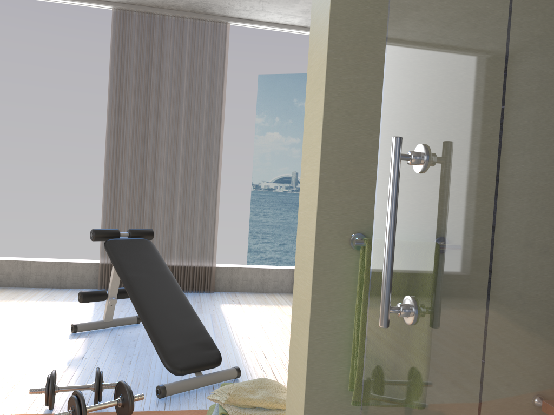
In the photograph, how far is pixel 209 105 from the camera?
4.81 m

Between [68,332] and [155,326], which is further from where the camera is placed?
[68,332]

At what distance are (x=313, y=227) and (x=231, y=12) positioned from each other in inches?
154

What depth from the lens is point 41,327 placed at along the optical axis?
343 cm

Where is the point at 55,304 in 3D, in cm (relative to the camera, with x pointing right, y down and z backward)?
(-187, 82, -407)

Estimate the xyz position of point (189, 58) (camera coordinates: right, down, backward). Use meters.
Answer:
(-0.87, -1.47, -4.72)

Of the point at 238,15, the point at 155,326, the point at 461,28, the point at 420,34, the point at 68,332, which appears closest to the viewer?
the point at 461,28

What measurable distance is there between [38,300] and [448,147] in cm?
429

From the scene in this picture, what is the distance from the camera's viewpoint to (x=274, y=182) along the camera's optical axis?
35.6 m

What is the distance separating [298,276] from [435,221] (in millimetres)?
712

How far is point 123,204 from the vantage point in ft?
15.3

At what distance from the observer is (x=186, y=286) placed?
15.8ft

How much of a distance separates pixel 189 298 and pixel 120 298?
119cm

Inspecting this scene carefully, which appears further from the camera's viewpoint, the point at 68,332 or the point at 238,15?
the point at 238,15

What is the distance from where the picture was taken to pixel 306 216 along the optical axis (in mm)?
1323

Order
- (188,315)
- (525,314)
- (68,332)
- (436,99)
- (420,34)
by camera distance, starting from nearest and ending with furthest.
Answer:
(525,314)
(436,99)
(420,34)
(188,315)
(68,332)

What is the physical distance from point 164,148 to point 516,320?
451cm

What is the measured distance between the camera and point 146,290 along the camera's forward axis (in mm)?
2894

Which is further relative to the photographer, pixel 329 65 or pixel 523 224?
pixel 329 65

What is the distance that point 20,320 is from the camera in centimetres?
355

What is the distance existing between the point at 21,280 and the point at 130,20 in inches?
107

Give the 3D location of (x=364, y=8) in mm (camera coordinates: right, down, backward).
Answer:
(223, -510, -1227)

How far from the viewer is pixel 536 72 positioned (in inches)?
20.2
